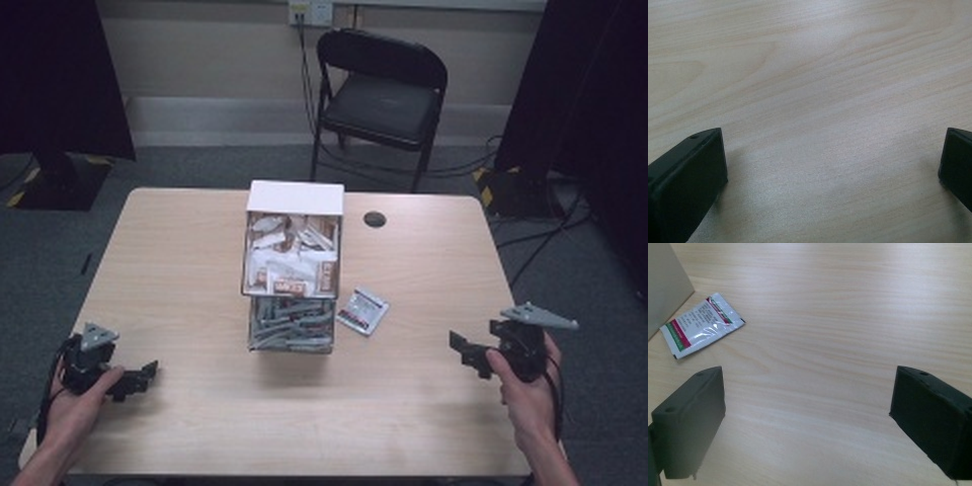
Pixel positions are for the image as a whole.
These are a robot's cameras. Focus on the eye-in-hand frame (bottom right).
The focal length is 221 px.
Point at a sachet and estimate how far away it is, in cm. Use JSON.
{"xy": [701, 325], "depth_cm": 24.9}
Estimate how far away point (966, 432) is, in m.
0.06
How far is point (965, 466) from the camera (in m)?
0.07
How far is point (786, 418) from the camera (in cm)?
18.2
